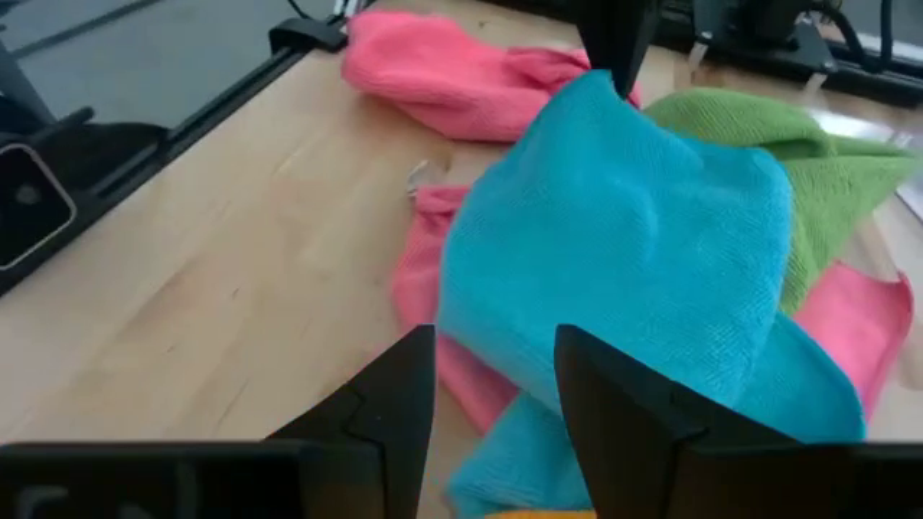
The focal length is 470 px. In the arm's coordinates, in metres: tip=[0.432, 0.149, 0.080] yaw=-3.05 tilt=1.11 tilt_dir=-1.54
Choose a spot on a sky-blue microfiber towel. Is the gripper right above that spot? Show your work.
Sky-blue microfiber towel: pixel (620, 237)
Spot straight below the gripper: (461, 468)
Offset right in the picture ≈ 0.057 m
Offset up in the picture ≈ 0.074 m
Picture right, in the arm's axes = (cos(yaw), sin(yaw)) = (cos(-3.05), sin(-3.05)) = (-0.996, -0.091)
Picture up, in the arm's axes = (-sin(yaw), cos(yaw)) = (0.091, -0.996)
Move = offset right × picture right + offset up × picture up = 0.057 × (-0.996, -0.091) + 0.074 × (0.091, -0.996) = (-0.050, -0.079) m
Goal = tip + move = (0.432, 0.149) + (-0.050, -0.079) = (0.382, 0.070) m
Length of the move = √((-0.050)² + (-0.079)²) = 0.093 m
Lined up (within 0.02 m)? 0.093 ≥ 0.02, so no
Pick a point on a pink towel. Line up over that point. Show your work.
Pink towel: pixel (472, 87)
Spot straight below the gripper: (461, 468)
Offset right in the picture ≈ 0.004 m
Offset up in the picture ≈ 0.237 m
Picture right, in the arm's axes = (cos(yaw), sin(yaw)) = (cos(-3.05), sin(-3.05)) = (-0.996, -0.091)
Picture up, in the arm's axes = (-sin(yaw), cos(yaw)) = (0.091, -0.996)
Move = offset right × picture right + offset up × picture up = 0.004 × (-0.996, -0.091) + 0.237 × (0.091, -0.996) = (0.018, -0.236) m
Goal = tip + move = (0.432, 0.149) + (0.018, -0.236) = (0.450, -0.087) m
Length of the move = √(0.018² + (-0.236)²) = 0.237 m
Lined up already (within 0.02 m)? 0.237 ≥ 0.02, so no
